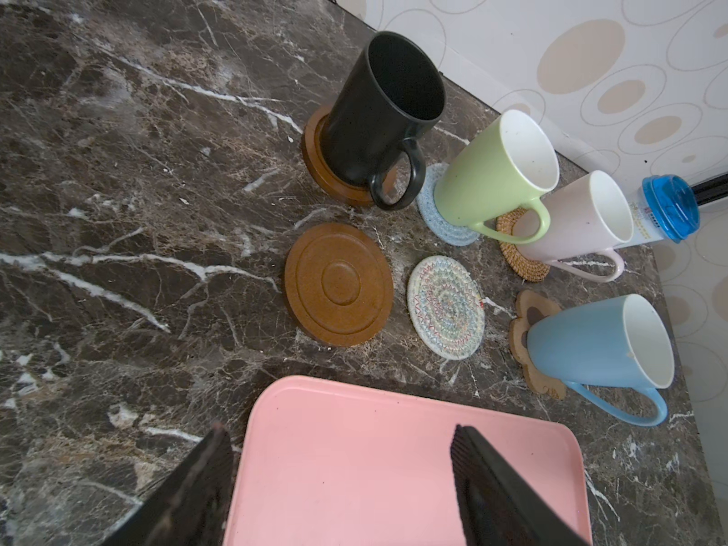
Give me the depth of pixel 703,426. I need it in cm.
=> 58.6 centimeters.
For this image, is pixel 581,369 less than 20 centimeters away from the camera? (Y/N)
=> N.
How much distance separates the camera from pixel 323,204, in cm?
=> 30.3 centimeters.
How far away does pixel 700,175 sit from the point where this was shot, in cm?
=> 66.3 centimeters.
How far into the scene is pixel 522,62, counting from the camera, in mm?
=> 496 millimeters.
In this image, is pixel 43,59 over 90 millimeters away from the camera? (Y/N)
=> Y.
